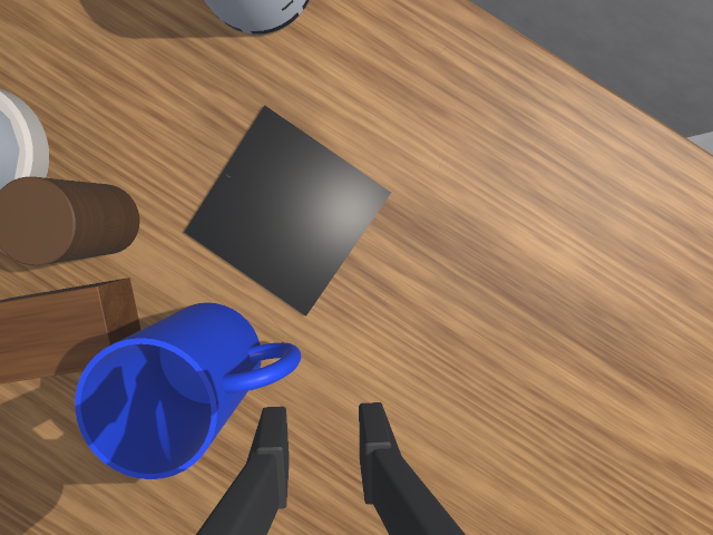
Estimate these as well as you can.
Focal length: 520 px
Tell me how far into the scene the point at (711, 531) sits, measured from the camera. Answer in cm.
35.9 cm
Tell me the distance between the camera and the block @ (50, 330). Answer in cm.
31.7 cm
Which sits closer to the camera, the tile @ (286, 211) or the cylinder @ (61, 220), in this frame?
the cylinder
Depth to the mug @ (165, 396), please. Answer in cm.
34.3 cm
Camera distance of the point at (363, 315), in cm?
35.2 cm
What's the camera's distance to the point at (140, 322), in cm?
35.9 cm
